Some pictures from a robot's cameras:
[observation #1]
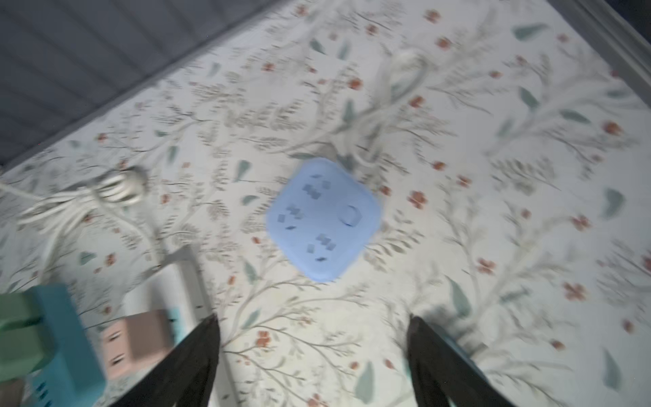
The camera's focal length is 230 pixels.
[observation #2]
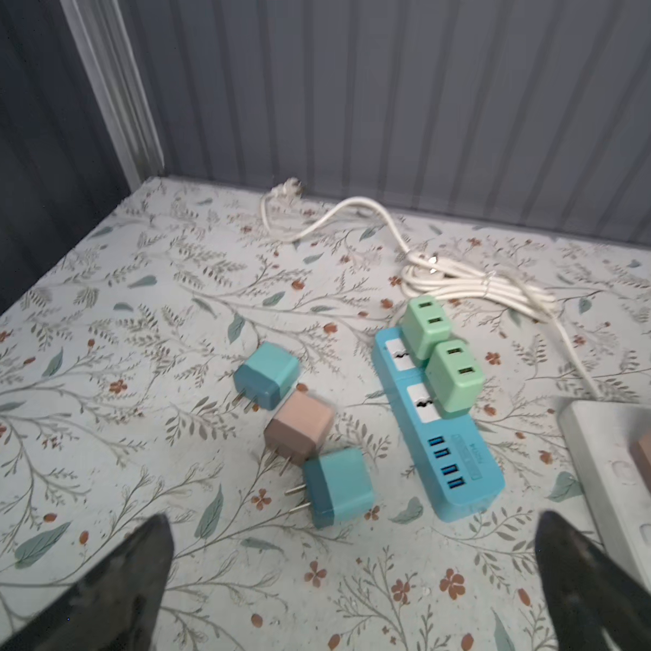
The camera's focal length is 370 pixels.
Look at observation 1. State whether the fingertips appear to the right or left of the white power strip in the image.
right

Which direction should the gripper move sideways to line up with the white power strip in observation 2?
right

